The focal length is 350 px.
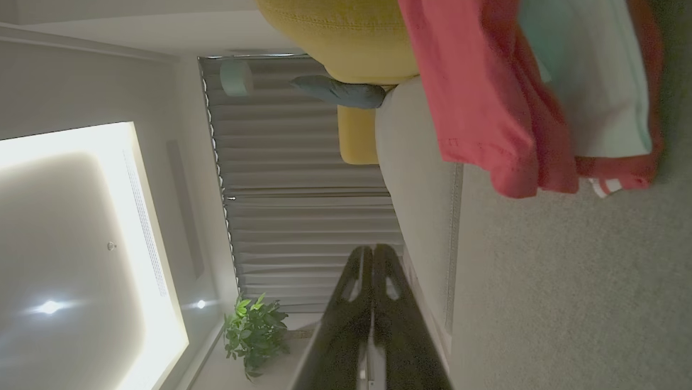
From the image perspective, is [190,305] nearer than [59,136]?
No

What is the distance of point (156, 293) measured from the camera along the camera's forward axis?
10.852 ft

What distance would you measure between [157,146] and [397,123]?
2.918 m

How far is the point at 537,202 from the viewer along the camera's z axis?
0.220m

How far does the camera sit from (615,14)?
0.405ft

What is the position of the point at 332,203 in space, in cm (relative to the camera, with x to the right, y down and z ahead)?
(-15.3, 10.1, 402.1)

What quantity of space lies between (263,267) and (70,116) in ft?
8.160

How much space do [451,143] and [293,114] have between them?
3736 millimetres

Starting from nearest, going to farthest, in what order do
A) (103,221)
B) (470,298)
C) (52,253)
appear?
1. (470,298)
2. (52,253)
3. (103,221)

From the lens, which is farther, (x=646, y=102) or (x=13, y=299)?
(x=13, y=299)

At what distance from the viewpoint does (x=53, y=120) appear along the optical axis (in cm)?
230.9

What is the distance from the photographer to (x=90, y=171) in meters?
2.633

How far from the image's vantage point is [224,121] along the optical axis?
390.4 centimetres

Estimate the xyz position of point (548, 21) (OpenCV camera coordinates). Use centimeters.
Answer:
(8.6, -7.4, 14.9)

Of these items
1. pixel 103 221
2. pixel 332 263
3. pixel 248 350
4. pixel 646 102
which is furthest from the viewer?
pixel 332 263

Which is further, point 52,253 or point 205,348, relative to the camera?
point 205,348

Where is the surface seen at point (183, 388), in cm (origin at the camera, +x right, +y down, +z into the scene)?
(-157.6, 187.2, 330.9)

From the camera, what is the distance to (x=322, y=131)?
385.8 centimetres

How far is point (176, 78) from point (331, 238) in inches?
91.54

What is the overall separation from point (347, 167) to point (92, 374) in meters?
2.865

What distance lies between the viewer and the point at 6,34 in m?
1.889

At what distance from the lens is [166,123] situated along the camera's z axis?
360.2 centimetres

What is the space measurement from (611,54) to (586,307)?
0.124 metres
